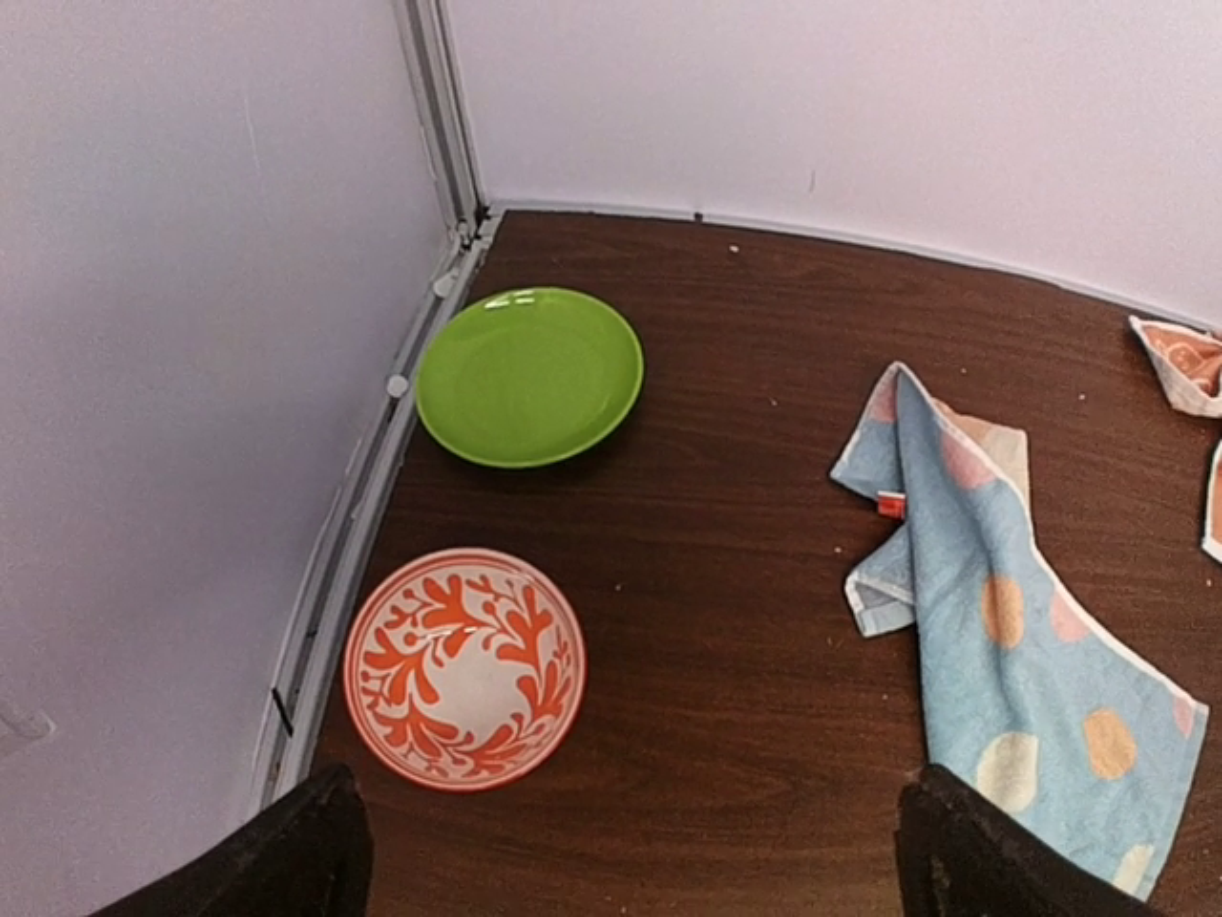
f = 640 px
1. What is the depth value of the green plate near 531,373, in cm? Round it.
42 centimetres
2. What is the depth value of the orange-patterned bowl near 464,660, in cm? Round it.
32 centimetres
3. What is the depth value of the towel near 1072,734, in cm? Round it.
30 centimetres
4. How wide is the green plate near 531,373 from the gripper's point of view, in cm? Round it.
15 centimetres
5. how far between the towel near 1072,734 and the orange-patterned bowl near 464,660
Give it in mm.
353 millimetres
